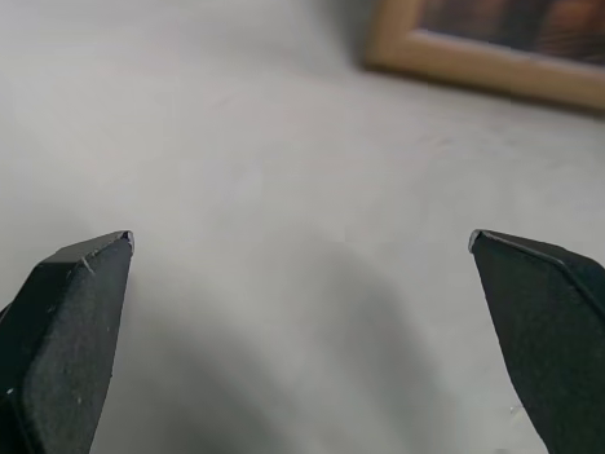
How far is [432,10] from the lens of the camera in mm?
199

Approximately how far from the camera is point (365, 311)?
0.135 m

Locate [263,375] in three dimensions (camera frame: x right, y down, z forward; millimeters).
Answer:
(-9, 35, 120)

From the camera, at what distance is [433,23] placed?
201 millimetres

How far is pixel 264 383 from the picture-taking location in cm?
11.9

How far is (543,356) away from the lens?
8.2cm

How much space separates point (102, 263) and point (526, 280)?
7.2cm

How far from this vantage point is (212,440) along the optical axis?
0.107m

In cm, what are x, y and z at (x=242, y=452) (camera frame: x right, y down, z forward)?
(-1.3, 4.8, 10.8)

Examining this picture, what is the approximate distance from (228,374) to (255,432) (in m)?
0.015

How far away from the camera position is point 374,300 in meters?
0.137

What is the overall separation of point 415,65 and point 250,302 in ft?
0.413

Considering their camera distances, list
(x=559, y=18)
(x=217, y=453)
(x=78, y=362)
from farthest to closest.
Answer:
(x=559, y=18) → (x=217, y=453) → (x=78, y=362)

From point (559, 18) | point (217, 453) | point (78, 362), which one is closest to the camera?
point (78, 362)

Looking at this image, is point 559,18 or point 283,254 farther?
point 559,18

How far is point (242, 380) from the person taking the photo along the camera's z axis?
0.118m

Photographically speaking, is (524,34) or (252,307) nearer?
(252,307)

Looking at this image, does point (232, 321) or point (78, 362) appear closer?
point (78, 362)

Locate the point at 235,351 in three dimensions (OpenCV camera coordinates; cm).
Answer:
(-1.6, 3.0, 12.2)

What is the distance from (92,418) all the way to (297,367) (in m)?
0.056

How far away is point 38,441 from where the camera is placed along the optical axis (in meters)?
0.060

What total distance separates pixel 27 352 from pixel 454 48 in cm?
18.9
